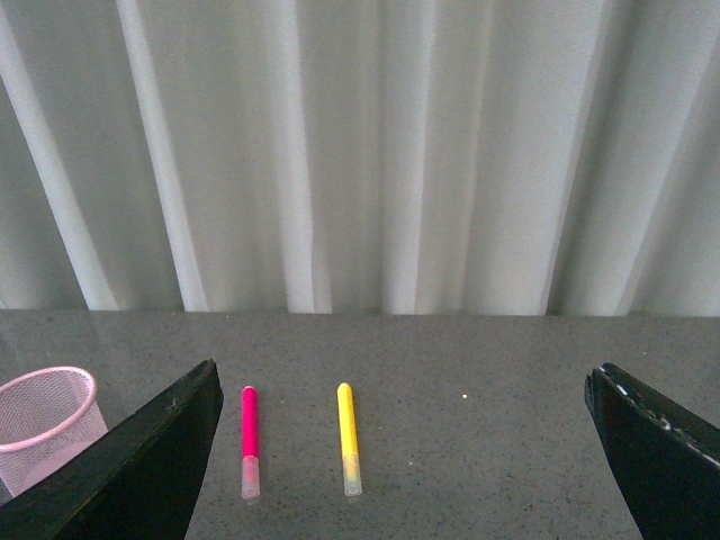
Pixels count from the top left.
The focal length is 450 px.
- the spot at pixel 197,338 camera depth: 23.9 in
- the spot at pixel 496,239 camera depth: 24.4 in
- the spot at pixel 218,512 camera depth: 15.0 in
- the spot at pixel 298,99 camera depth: 19.7 in
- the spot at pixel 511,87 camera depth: 20.4 in
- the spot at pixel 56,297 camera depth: 27.7 in
